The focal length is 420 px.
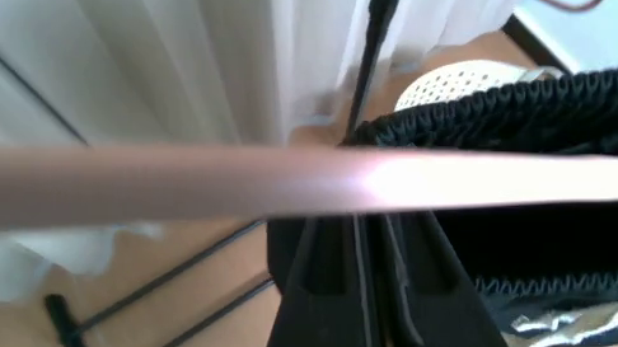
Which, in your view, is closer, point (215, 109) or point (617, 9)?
point (215, 109)

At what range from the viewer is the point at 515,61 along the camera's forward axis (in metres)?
1.61

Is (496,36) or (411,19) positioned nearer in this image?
(411,19)

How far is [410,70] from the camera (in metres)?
1.47

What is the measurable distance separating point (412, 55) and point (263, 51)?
2.105 ft

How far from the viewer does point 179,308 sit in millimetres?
1171

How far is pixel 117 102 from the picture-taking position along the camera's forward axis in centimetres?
84.9

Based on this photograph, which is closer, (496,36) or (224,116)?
(224,116)

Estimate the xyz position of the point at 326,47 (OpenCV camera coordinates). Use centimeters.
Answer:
(4.5, -33.2, 111.3)

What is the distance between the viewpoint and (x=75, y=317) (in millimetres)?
1153

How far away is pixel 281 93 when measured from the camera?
1109 mm

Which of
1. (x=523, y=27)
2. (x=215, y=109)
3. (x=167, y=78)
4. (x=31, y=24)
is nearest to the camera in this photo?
(x=31, y=24)

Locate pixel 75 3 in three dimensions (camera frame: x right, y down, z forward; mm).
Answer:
(-366, -267, 677)

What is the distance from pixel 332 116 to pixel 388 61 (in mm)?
255

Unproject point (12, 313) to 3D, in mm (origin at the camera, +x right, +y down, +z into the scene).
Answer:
(-817, 387, 1163)

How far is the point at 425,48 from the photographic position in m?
1.41

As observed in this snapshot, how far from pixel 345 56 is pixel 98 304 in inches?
38.24

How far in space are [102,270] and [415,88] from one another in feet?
3.39

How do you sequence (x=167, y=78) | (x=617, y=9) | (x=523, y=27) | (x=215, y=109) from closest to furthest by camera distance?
1. (x=167, y=78)
2. (x=215, y=109)
3. (x=617, y=9)
4. (x=523, y=27)

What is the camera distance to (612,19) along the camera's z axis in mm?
1312

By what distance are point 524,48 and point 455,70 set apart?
0.66m

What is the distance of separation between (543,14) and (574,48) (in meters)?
0.17

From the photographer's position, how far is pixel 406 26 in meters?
1.21
